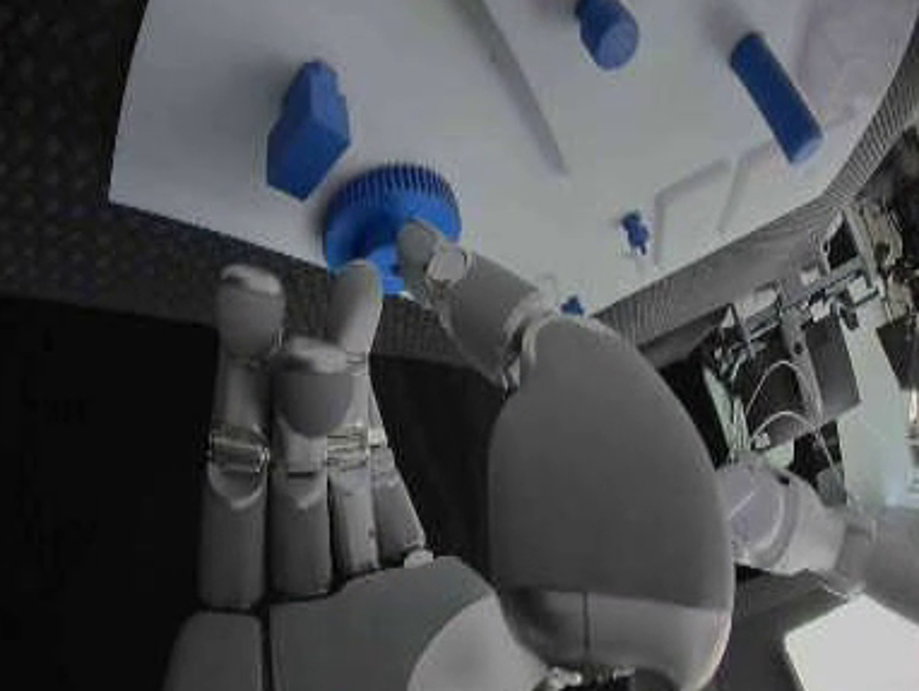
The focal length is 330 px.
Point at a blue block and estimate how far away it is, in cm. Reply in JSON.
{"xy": [306, 133], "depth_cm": 6.2}
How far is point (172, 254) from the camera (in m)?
0.115
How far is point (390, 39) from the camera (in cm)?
6.9
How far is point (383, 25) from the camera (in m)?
0.065
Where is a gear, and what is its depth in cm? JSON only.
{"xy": [393, 215], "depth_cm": 11.5}
